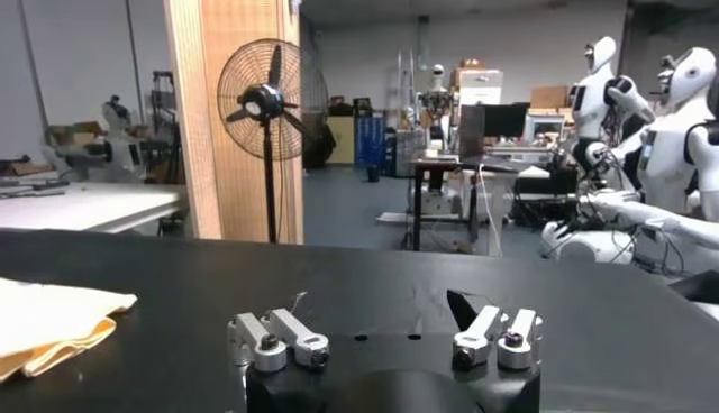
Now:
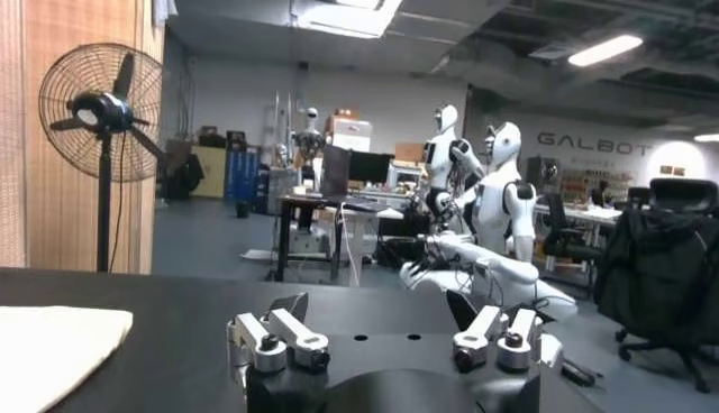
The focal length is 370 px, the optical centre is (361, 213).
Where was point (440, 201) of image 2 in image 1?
[593, 153]
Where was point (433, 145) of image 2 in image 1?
[582, 88]
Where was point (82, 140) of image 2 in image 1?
[248, 128]
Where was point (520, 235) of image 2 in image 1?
[711, 189]
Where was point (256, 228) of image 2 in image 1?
[387, 191]
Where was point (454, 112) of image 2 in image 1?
[611, 45]
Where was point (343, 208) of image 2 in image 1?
[481, 170]
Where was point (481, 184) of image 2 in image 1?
[651, 130]
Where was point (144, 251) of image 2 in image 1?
[298, 218]
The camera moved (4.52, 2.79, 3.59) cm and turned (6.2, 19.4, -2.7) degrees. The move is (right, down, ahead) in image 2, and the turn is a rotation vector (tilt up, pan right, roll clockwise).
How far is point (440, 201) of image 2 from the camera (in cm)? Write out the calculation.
In image 1: (593, 153)
Lens distortion: small
Corrected for the turn = (593, 153) rotated by (-6.2, -19.4, 2.7) degrees = (444, 206)
Disparity in y = 206 − 201 = 5 px, too small to triangulate
Estimated depth ≈ 270.1 cm
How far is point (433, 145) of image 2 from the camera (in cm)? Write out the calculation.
In image 1: (582, 88)
Lens distortion: small
Corrected for the turn = (582, 88) rotated by (-6.2, -19.4, 2.7) degrees = (436, 150)
Disparity in y = 150 − 145 = 5 px, too small to triangulate
Estimated depth ≈ 279.0 cm
